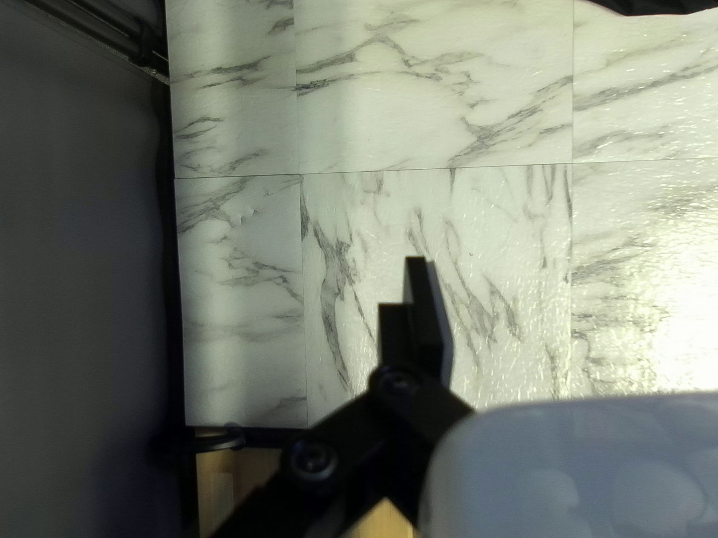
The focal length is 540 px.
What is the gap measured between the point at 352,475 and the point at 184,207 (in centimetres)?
61.8

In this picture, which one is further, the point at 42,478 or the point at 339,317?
the point at 339,317

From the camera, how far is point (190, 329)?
0.67 m

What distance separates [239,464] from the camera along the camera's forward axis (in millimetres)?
677

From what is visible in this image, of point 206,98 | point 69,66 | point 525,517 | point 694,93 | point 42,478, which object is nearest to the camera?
point 525,517

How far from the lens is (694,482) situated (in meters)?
0.06

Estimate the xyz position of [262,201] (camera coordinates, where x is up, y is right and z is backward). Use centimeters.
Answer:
(8.1, -11.6, -64.8)

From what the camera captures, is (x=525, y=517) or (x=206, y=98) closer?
(x=525, y=517)

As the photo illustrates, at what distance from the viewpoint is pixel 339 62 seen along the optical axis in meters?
0.62

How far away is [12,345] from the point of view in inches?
17.56

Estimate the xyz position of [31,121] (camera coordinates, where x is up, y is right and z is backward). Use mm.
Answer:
(128, -284, -470)

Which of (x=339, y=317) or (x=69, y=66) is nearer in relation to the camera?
(x=69, y=66)

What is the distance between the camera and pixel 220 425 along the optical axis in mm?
673

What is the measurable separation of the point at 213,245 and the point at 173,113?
16.5cm

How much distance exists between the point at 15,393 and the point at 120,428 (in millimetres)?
165

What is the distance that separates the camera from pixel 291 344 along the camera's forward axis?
654 mm

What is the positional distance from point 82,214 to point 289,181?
22.5cm

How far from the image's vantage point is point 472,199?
2.013ft

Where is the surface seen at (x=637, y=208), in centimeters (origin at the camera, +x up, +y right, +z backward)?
(6.5, 30.3, -58.9)

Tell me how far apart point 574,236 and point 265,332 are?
375mm

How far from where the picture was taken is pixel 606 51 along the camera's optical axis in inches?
22.98

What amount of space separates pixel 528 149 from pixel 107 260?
18.59 inches

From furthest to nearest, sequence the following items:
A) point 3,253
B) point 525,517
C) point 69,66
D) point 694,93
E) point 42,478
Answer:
1. point 694,93
2. point 69,66
3. point 42,478
4. point 3,253
5. point 525,517
